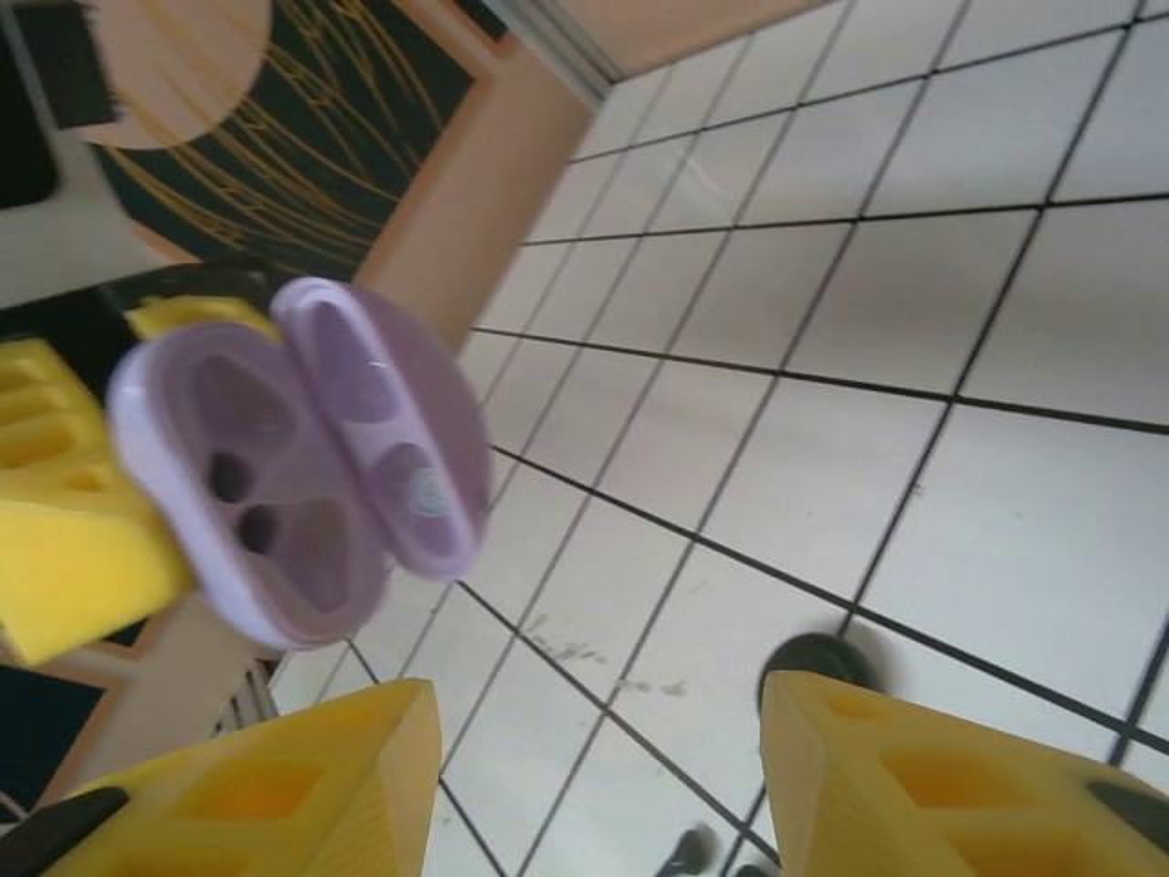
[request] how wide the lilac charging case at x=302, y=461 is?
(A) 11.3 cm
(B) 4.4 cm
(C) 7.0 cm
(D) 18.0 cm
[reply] (B)
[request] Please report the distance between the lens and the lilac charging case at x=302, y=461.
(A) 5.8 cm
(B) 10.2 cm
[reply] (B)
